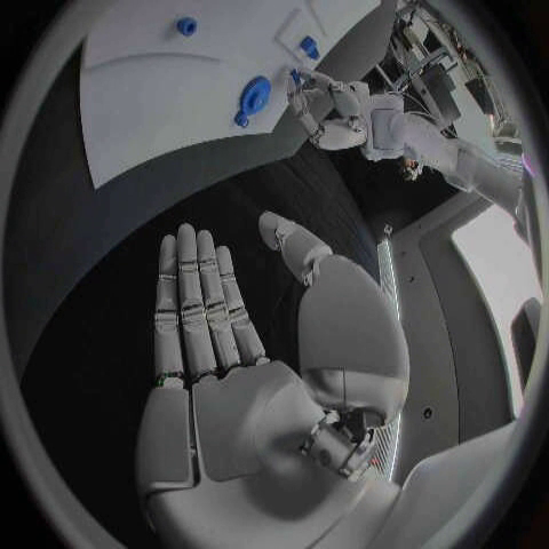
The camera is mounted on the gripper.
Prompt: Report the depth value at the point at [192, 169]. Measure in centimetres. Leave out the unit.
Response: 24.9

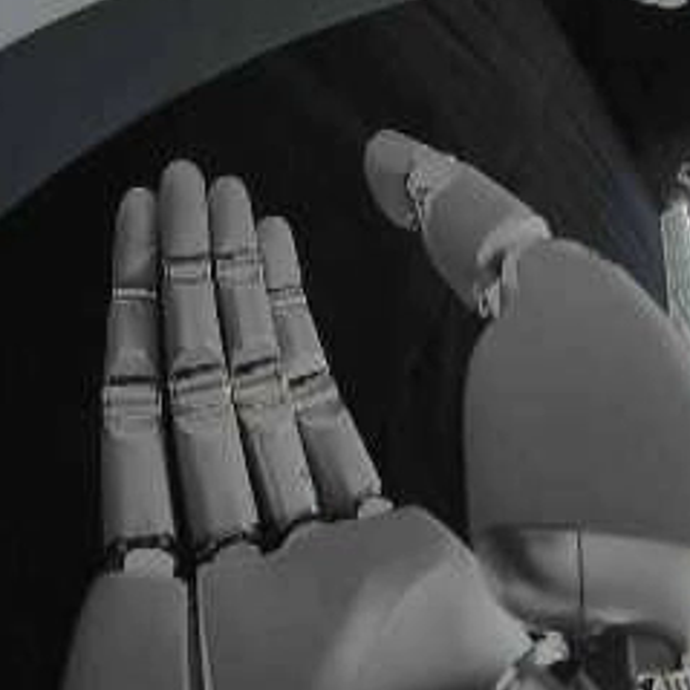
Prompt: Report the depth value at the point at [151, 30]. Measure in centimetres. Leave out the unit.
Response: 21.4

